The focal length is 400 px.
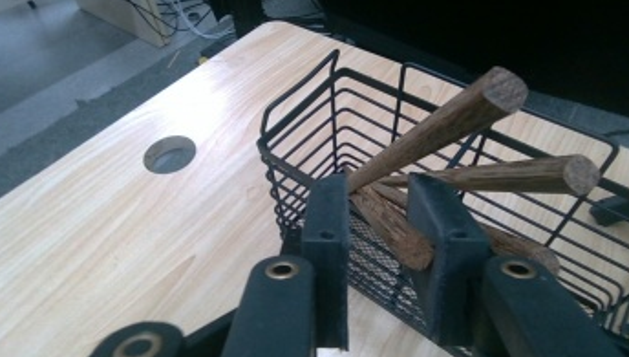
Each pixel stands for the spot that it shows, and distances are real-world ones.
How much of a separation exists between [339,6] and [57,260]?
4.464ft

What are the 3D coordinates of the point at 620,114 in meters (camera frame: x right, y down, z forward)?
(0.894, -0.187, 1.101)

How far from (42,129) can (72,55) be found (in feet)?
1.37

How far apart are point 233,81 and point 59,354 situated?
303 millimetres

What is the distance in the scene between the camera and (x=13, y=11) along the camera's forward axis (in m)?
1.82

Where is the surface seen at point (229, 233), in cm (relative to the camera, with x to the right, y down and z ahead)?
(-6.9, 4.5, 32.7)

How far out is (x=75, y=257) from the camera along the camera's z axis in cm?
32.2

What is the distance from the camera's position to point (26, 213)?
1.158 ft

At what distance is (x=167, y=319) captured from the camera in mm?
285

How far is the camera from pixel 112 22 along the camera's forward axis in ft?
5.65

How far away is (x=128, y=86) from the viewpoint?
4.742 ft

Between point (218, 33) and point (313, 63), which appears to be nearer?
point (313, 63)

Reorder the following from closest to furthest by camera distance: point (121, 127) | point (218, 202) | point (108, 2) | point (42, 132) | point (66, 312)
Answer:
point (66, 312) < point (218, 202) < point (121, 127) < point (42, 132) < point (108, 2)

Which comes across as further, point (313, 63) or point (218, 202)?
point (313, 63)

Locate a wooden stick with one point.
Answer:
(388, 227)

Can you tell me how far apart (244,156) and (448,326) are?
322 mm

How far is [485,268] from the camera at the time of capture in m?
0.07

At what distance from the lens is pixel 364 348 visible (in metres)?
0.26
